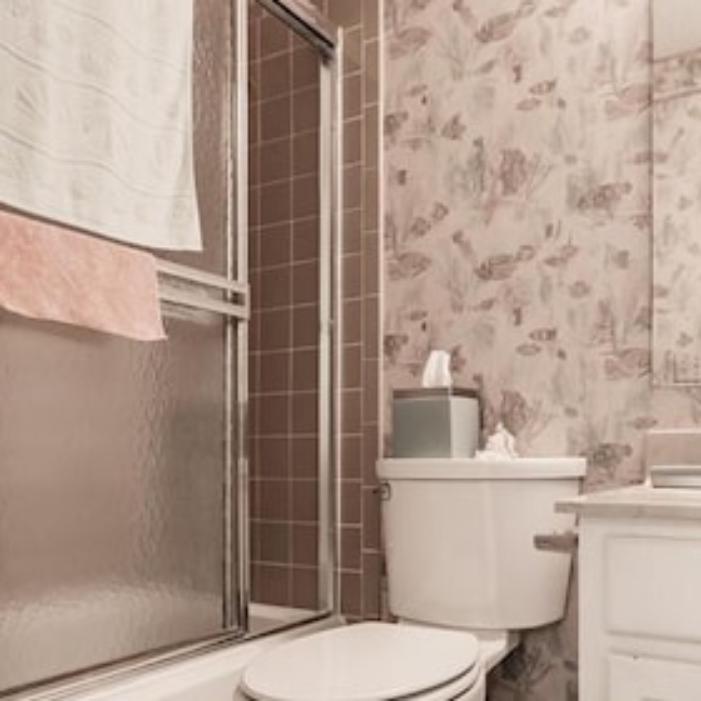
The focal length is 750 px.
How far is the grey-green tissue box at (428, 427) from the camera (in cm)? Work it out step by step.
Endpoints: (389, 421), (481, 421)
True size ≈ 20.4 cm
Size in pixels = 481 - 389 = 92 px
Distance from the camera = focal length × true size / size in pixels = 750 × 20.4 / 92 = 166.3 cm
